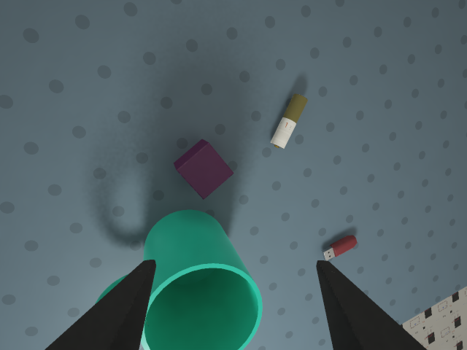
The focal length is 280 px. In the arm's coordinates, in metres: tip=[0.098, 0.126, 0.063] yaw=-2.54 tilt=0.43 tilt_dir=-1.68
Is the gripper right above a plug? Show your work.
Plug: at (339, 247)
Where the gripper would land: (192, 184)
Gap right in the picture ≈ 0.161 m
Gap up in the picture ≈ -0.090 m
Picture right, in the arm's axes = (cos(yaw), sin(yaw)) = (cos(-2.54), sin(-2.54)) = (-0.824, -0.566)
Picture up, in the arm's axes = (-sin(yaw), cos(yaw)) = (0.566, -0.824)
Move = gap right × picture right + gap up × picture up = 0.161 × (-0.824, -0.566) + (-0.090) × (0.566, -0.824) = (-0.184, -0.017) m
Goal = tip + move = (0.098, 0.126) + (-0.184, -0.017) = (-0.086, 0.109) m
Distance to move = √((-0.184)² + (-0.017)²) = 0.185 m
Lined up (within 0.02 m)? 0.185 ≥ 0.02, so no
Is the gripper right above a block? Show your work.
Block: at (203, 168)
Where the gripper would land: (192, 184)
Gap right in the picture ≈ 0.008 m
Gap up in the picture ≈ 0.012 m
Picture right, in the arm's axes = (cos(yaw), sin(yaw)) = (cos(-2.54), sin(-2.54)) = (-0.824, -0.566)
Picture up, in the arm's axes = (-sin(yaw), cos(yaw)) = (0.566, -0.824)
Move = gap right × picture right + gap up × picture up = 0.008 × (-0.824, -0.566) + 0.012 × (0.566, -0.824) = (0.000, -0.014) m
Goal = tip + move = (0.098, 0.126) + (0.000, -0.014) = (0.098, 0.112) m
Distance to move = √(0.000² + (-0.014)²) = 0.014 m
Lined up (within 0.02 m)? 0.014 < 0.02, so yes
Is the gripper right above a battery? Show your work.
Battery: at (289, 121)
Where the gripper would land: (192, 184)
Gap right in the picture ≈ 0.092 m
Gap up in the picture ≈ 0.047 m
Picture right, in the arm's axes = (cos(yaw), sin(yaw)) = (cos(-2.54), sin(-2.54)) = (-0.824, -0.566)
Picture up, in the arm's axes = (-sin(yaw), cos(yaw)) = (0.566, -0.824)
Move = gap right × picture right + gap up × picture up = 0.092 × (-0.824, -0.566) + 0.047 × (0.566, -0.824) = (-0.049, -0.091) m
Goal = tip + move = (0.098, 0.126) + (-0.049, -0.091) = (0.049, 0.035) m
Distance to move = √((-0.049)² + (-0.091)²) = 0.103 m
Lined up (within 0.02 m)? 0.103 ≥ 0.02, so no
